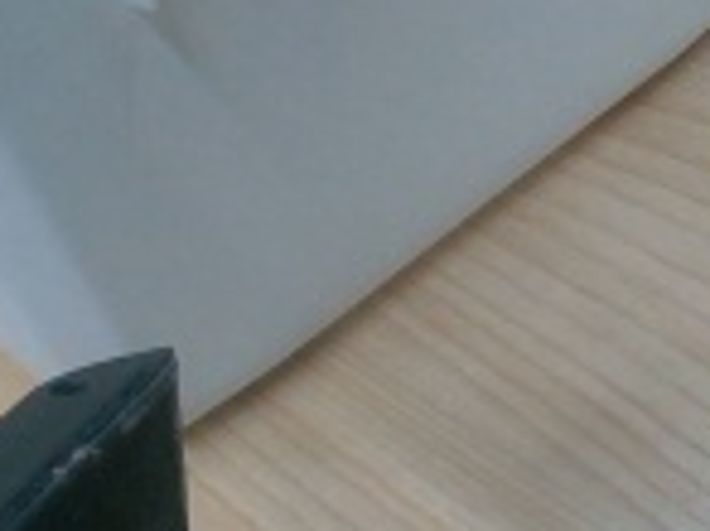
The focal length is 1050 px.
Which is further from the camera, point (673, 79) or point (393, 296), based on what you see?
point (673, 79)

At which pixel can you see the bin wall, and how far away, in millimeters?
[263, 55], 141 millimeters

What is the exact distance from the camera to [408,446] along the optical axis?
15.6cm

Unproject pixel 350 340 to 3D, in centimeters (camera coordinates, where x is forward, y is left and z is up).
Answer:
(17.6, 0.0, -1.3)

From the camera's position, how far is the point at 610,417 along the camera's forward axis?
150 millimetres

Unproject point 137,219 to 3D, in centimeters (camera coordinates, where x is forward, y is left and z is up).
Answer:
(14.0, 2.7, 0.5)

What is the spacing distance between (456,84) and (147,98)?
0.054 m

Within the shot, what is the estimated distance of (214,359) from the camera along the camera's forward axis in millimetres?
159

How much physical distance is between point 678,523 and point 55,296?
0.087m

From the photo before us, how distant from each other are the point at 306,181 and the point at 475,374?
40 mm

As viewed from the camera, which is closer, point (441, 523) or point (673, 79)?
point (441, 523)

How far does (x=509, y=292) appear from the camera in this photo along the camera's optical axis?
0.175 m

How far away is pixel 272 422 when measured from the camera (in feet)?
0.546

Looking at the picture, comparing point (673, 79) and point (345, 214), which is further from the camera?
point (673, 79)

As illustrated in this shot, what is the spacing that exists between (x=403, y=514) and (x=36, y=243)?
6.0 centimetres

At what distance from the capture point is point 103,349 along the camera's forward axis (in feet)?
0.484

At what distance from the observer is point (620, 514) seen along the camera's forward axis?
0.452 ft

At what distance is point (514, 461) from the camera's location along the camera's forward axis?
149 mm
